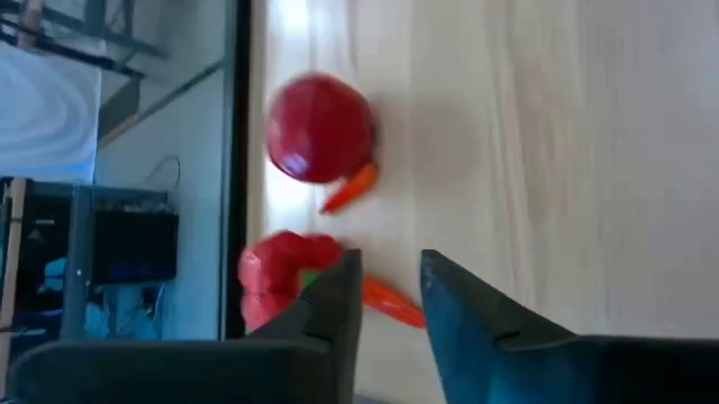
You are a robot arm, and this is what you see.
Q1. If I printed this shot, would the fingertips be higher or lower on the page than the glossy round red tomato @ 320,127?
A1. lower

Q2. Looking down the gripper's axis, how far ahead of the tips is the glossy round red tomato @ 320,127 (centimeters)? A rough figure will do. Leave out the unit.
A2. 11

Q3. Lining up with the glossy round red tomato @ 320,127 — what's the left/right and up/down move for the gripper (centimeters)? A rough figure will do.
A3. left 3, up 3

